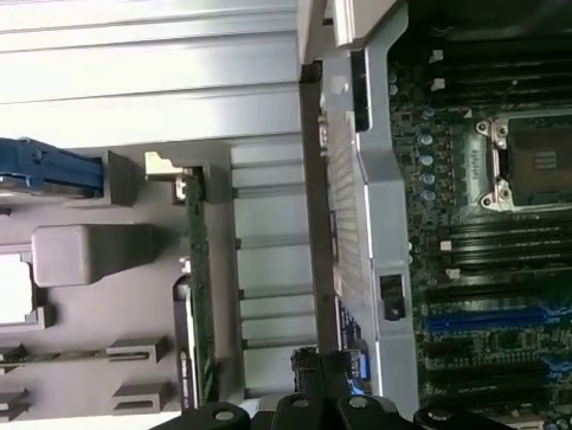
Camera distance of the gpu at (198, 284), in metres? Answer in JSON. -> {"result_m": 0.291}
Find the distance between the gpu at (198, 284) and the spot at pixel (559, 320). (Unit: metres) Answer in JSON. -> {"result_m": 0.270}
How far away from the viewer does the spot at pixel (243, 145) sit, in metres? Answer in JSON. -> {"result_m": 0.364}
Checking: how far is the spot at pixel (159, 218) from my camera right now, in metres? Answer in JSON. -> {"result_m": 0.359}
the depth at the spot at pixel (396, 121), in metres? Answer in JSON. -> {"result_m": 0.347}
